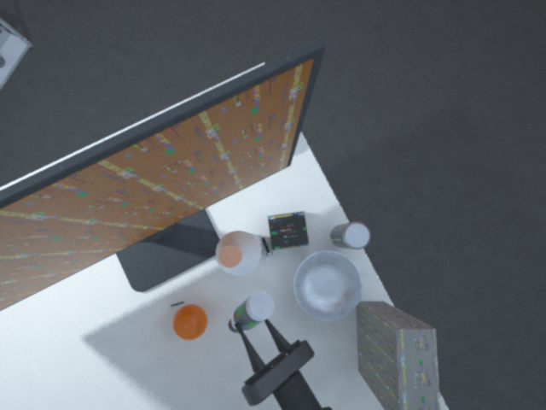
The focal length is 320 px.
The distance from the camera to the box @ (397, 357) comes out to 0.494 m.
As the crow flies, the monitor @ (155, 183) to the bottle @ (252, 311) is 0.285 m.
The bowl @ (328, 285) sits 0.725 m from the camera.
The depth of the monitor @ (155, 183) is 0.329 m.
